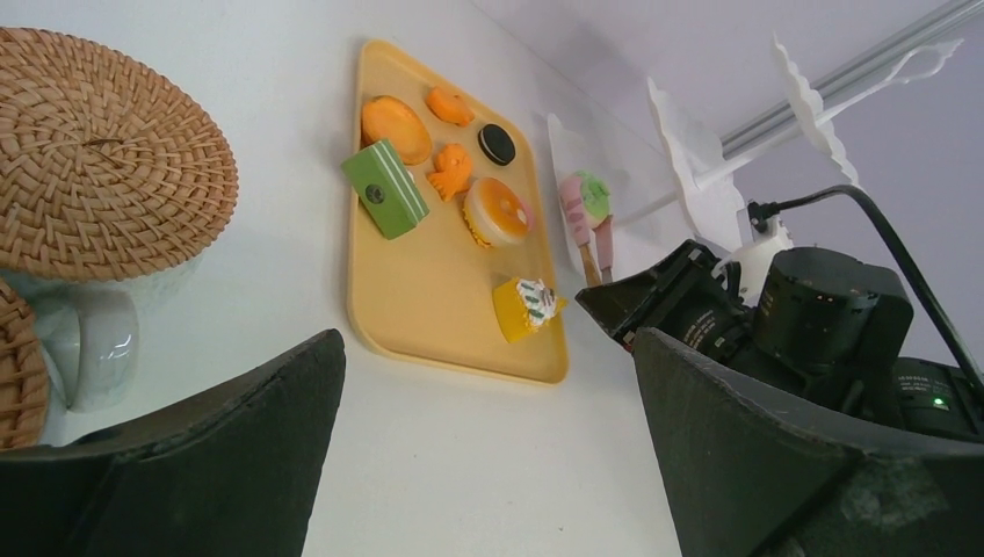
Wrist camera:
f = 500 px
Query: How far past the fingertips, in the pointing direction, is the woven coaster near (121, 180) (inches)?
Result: Something like 2.2 in.
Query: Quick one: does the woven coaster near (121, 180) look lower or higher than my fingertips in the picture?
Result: The woven coaster near (121, 180) is higher in the picture.
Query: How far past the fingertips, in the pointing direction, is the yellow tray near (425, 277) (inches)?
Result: Something like 6.6 in.
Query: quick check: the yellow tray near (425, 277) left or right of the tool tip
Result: I'm going with left.
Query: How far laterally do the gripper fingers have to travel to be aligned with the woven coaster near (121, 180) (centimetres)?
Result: For the woven coaster near (121, 180): 13.0 cm left.
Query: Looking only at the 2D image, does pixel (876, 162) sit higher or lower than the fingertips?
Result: In the 2D image, pixel (876, 162) appears higher than the fingertips.
